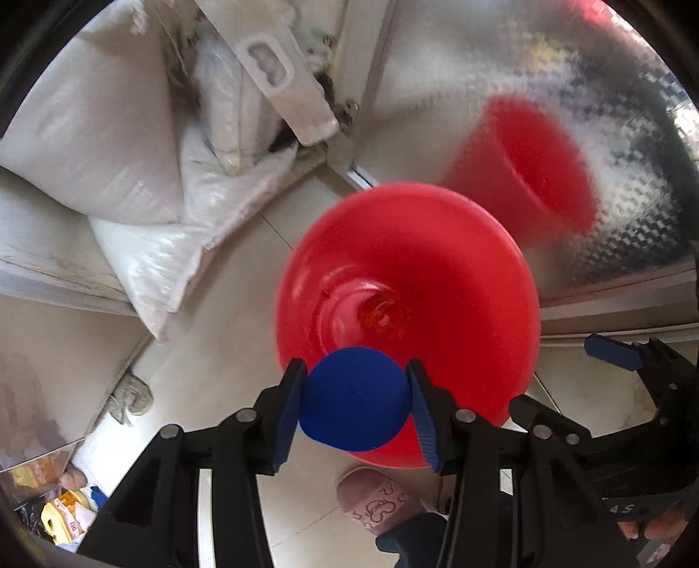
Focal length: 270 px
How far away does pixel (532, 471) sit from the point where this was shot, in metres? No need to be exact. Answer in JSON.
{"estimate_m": 0.05}
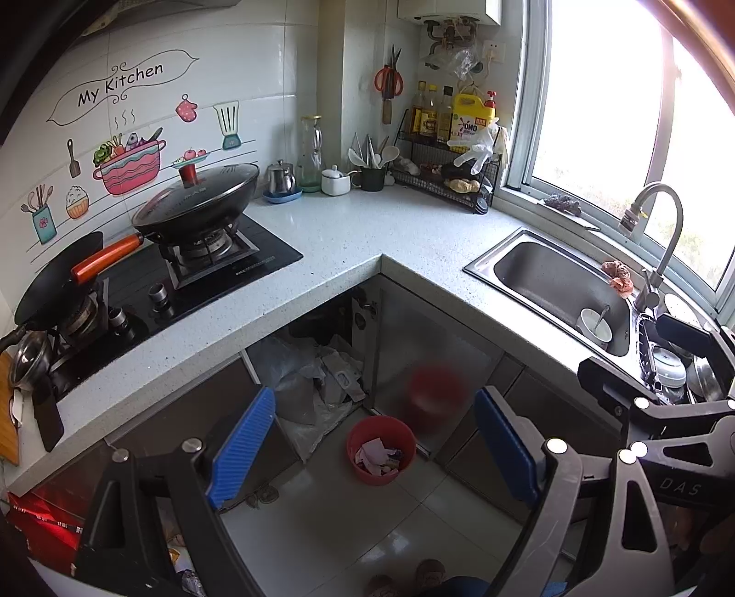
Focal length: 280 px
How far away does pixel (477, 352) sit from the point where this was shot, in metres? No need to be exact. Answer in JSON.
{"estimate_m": 0.52}
